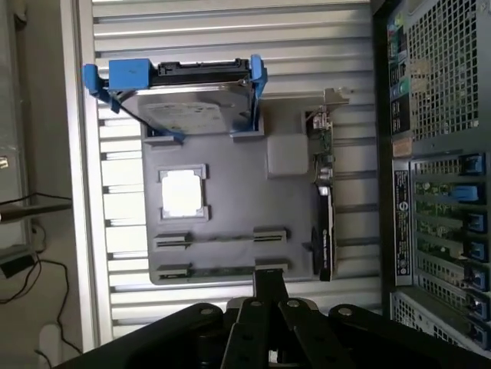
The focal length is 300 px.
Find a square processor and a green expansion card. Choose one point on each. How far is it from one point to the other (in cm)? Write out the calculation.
Square processor: at (182, 193), depth ≈ 33.4 cm
Green expansion card: at (322, 216), depth ≈ 27.7 cm
Difference in the image plane ≈ 14.1 cm
Depth difference = 33.4 − 27.7 = 5.7 cm
Straight-line distance = √(difference in the image plane² + depth difference²) = √(14.1² + 5.7²) = 15.2 cm
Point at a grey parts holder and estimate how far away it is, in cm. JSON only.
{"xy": [231, 193], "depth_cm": 34.7}
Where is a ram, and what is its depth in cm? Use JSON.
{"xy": [223, 269], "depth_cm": 34.7}
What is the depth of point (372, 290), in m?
0.360
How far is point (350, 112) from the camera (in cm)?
35.6
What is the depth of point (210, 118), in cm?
27.5
